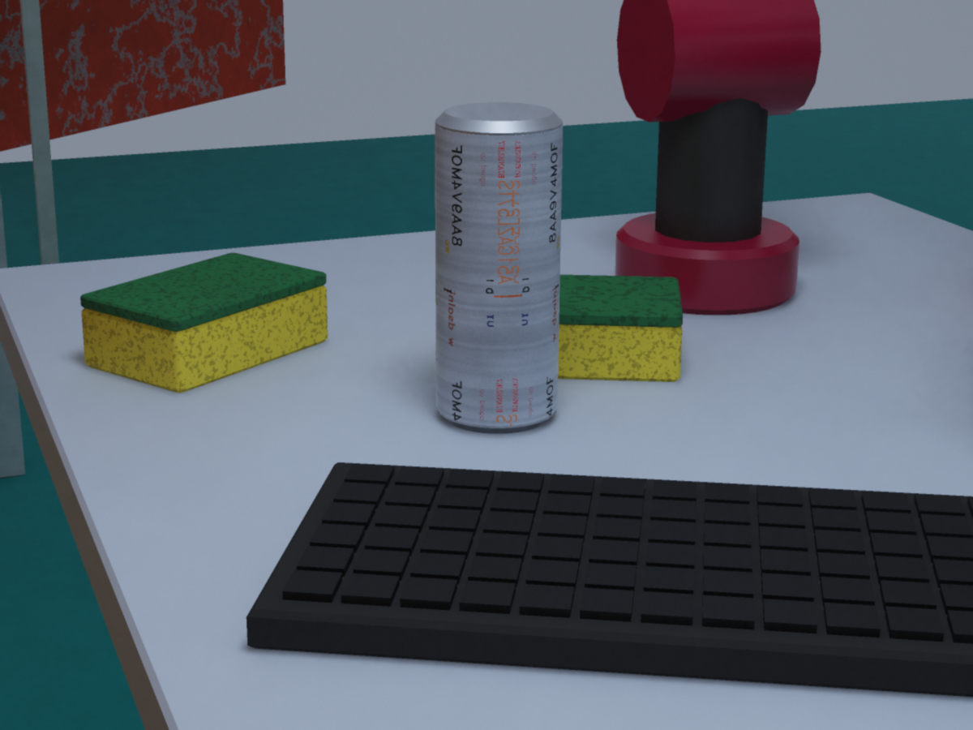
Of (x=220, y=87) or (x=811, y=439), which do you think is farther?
(x=220, y=87)

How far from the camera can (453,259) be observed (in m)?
0.703

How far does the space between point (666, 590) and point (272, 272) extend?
1.156 ft

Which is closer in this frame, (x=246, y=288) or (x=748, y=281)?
(x=246, y=288)

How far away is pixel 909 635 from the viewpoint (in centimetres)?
51.8

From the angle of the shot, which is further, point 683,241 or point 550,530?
point 683,241

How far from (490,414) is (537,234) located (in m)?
0.079

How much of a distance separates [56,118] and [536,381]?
4.776 metres

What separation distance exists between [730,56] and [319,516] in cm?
37.4

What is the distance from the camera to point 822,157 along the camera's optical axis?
16.505ft

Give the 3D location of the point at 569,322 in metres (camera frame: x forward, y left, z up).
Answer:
(0.782, -0.038, 0.020)

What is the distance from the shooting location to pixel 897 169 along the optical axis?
487.1 centimetres

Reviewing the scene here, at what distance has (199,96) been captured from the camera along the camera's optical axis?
19.127ft

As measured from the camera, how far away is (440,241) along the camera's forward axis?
0.709 metres

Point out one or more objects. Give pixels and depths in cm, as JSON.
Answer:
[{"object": "can", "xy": [497, 264], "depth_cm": 69.6}]

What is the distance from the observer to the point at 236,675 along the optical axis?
524mm

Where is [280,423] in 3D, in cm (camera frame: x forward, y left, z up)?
(73.4, 8.9, -2.5)

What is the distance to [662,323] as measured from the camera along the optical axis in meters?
0.779
